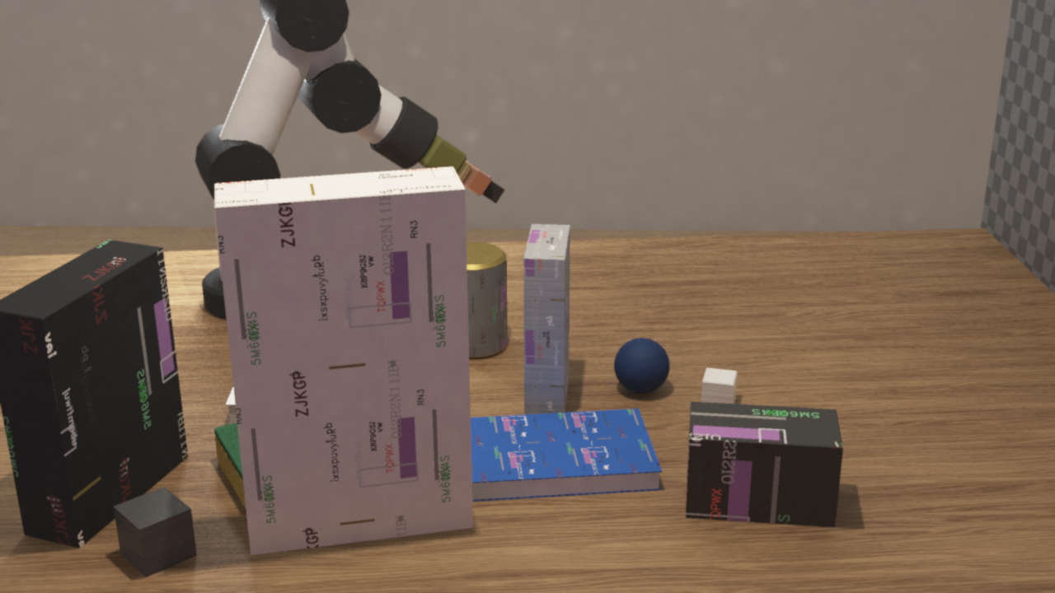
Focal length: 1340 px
Any idea how wide the ball is, in feet?
=> 0.2 feet.
Which one is farther, camera-wise: the ball or the box seen at (x=90, y=389)?
=> The ball.
How far are the box seen at (x=90, y=389) and the ball seen at (x=641, y=366) from each other, in feet?
=> 1.7 feet.
